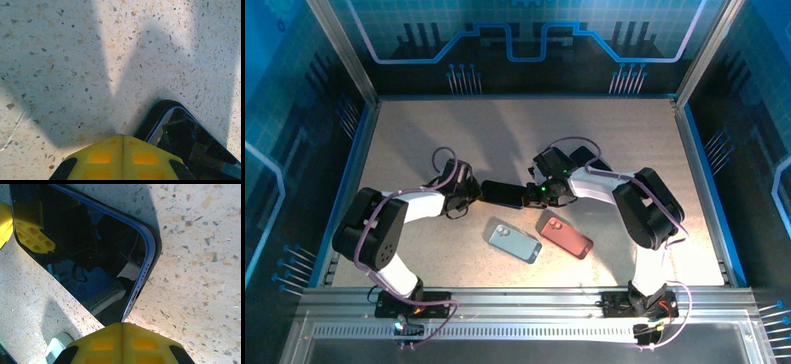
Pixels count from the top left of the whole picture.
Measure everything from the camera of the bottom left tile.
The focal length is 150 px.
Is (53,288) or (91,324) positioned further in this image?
(53,288)

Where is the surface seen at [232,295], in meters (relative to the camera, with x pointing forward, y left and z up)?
(0.071, -0.054, -0.010)

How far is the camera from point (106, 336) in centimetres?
7.3

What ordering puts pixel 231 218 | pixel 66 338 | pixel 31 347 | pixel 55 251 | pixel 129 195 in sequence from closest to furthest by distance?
pixel 231 218, pixel 129 195, pixel 55 251, pixel 66 338, pixel 31 347

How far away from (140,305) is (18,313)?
0.223m

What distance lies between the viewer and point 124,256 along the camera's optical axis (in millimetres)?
89

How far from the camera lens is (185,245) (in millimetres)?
76

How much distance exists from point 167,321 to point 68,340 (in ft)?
0.371

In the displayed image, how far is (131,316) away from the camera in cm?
10.8

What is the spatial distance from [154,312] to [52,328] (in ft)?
0.465

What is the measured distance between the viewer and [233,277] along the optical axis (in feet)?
0.225

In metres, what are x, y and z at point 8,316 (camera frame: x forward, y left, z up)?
(0.262, 0.202, -0.075)

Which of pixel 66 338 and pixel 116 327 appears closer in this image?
pixel 116 327

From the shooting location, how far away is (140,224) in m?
0.080

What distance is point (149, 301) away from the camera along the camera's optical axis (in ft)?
0.317

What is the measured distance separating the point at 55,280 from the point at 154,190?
12.2 cm

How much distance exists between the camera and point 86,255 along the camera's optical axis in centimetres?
10.4
